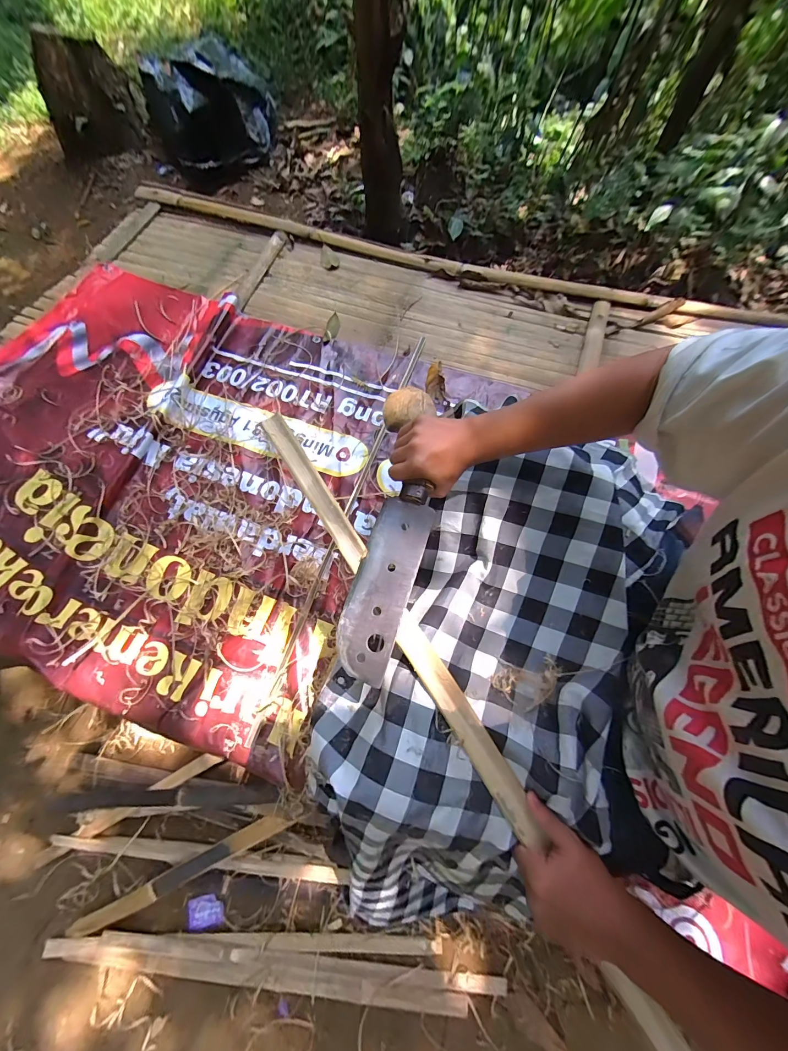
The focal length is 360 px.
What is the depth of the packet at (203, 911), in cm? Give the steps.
Edges: (186, 912), (225, 912)
Actual size ≈ 9.0 cm
Size in pixels = 225 - 186 = 39 px
Depth = focal length * actual size / size in pixels = 360 * 9.0 / 39 = 83.1 cm
